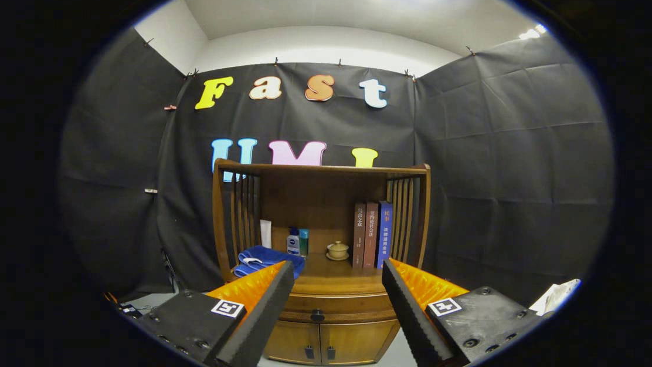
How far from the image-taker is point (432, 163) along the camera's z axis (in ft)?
3.471

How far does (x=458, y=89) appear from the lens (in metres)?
0.892

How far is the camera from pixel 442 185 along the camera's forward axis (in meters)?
0.962

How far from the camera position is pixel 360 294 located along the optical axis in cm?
43.4

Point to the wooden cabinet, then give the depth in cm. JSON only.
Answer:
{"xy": [320, 245], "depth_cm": 77.1}

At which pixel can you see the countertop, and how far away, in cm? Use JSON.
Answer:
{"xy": [335, 280], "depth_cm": 52.7}

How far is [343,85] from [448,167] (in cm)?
96.8

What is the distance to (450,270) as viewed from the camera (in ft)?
2.627

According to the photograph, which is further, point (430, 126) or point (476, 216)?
point (430, 126)

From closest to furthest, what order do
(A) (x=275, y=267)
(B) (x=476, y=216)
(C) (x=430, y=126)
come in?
1. (A) (x=275, y=267)
2. (B) (x=476, y=216)
3. (C) (x=430, y=126)

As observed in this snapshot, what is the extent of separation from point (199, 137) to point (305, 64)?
1020 mm

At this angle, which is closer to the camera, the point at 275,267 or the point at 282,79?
the point at 275,267

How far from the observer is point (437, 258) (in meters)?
0.906

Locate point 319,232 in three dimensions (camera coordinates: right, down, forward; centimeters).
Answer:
(-2.8, 23.2, 77.6)

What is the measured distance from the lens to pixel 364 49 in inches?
52.72

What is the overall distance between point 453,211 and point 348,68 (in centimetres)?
138.8

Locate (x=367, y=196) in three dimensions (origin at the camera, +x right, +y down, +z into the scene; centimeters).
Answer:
(17.3, 6.2, 78.1)

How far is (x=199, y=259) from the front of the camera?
1.060 m

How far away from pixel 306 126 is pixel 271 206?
0.659 m
